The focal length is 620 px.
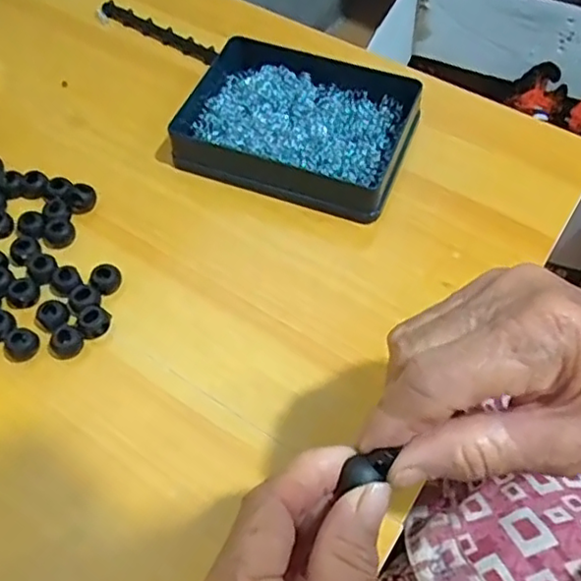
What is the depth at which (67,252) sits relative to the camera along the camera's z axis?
1.280 ft

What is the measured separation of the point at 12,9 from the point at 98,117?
161 millimetres

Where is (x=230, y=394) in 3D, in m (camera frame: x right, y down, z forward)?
(-0.032, 0.056, 0.339)

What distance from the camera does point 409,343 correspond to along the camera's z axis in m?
0.223

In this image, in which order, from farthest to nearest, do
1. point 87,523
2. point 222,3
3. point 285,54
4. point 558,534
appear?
point 222,3, point 285,54, point 87,523, point 558,534

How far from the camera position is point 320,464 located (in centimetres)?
22.2

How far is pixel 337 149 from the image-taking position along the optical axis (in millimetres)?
408

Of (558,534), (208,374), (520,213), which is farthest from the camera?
(520,213)

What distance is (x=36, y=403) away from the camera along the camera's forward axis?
340mm

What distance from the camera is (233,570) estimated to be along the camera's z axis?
0.191m

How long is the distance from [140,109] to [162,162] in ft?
0.196

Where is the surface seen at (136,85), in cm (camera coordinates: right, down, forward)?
(-11.7, -15.6, 47.4)

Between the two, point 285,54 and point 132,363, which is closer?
point 132,363

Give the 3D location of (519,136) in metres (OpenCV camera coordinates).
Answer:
(0.160, -0.108, 0.431)

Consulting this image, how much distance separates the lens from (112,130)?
17.64 inches

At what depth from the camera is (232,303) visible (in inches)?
14.51

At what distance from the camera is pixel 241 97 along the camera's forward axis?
0.431m

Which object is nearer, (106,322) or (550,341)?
(550,341)

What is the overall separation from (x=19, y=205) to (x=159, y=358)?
15.0 cm

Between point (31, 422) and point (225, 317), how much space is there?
0.384ft

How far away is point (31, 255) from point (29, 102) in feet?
0.489

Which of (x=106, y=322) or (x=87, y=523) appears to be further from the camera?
(x=106, y=322)

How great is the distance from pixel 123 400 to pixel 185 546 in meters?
0.084
